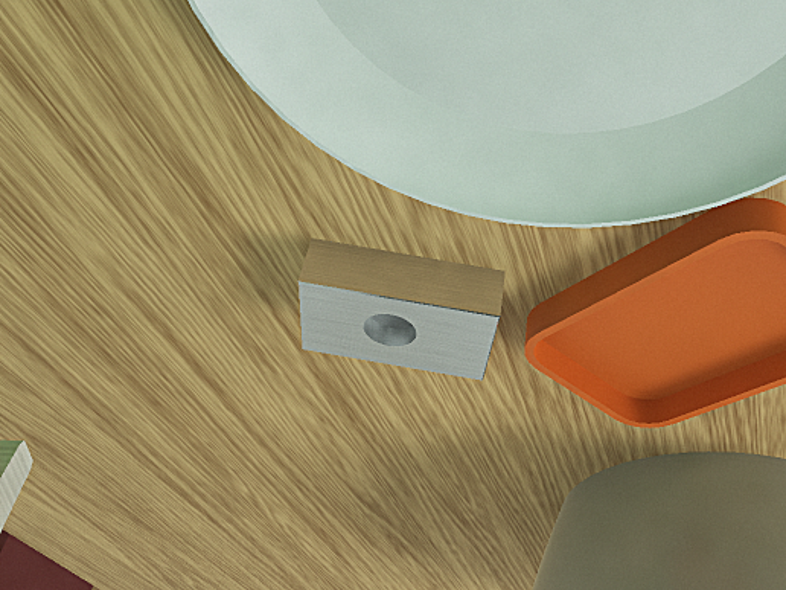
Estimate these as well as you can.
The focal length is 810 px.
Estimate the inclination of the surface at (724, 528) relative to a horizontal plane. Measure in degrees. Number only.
77

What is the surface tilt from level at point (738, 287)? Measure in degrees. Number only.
0

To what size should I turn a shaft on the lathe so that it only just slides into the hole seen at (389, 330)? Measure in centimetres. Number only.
2.3

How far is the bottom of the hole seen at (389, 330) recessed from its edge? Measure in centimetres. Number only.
1.0

